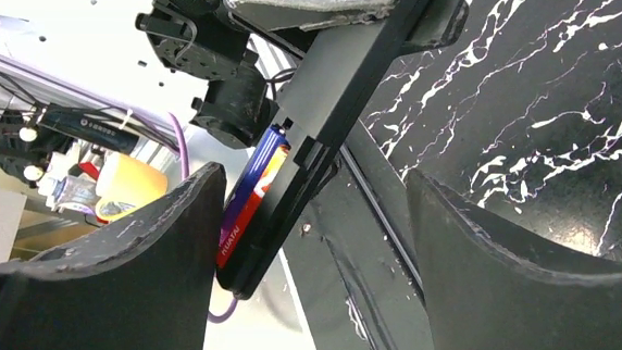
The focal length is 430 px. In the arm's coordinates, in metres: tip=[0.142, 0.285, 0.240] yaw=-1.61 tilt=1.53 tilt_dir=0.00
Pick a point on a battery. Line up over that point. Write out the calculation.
Battery: pixel (271, 153)
Going straight down, the gripper lands at: (322, 180)
Offset right in the image: about 0.001 m
Offset up in the image: about 0.000 m
Image right, in the arm's axes = (cos(yaw), sin(yaw)) = (cos(-1.61), sin(-1.61)) = (-0.039, -0.999)
Image up, in the arm's axes = (-sin(yaw), cos(yaw)) = (0.999, -0.039)
Move = offset right * image right + offset up * image up = 0.001 * (-0.039, -0.999) + 0.000 * (0.999, -0.039) = (0.000, -0.001) m
New position = tip + move = (0.142, 0.285) + (0.000, -0.001) = (0.142, 0.284) m
Length of the move = sqrt(0.000^2 + (-0.001)^2) = 0.001 m
Already lined up (within 0.02 m)? 0.001 < 0.02, so yes
